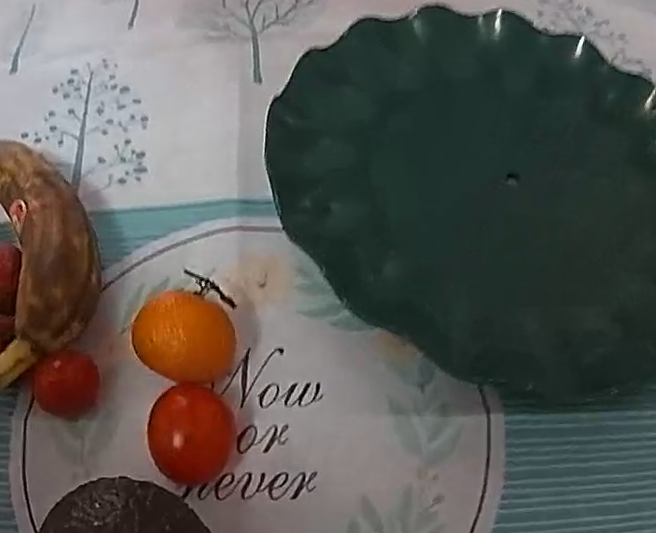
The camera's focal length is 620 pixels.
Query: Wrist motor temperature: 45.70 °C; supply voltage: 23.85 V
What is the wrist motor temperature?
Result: The wrist motor temperature is 45.70 °C.
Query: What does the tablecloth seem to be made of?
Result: It seems to be made of printed fabric or a plastic-coated cloth.
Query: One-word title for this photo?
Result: Tabletop
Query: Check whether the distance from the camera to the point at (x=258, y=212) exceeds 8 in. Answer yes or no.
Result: yes
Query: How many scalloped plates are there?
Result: Just one
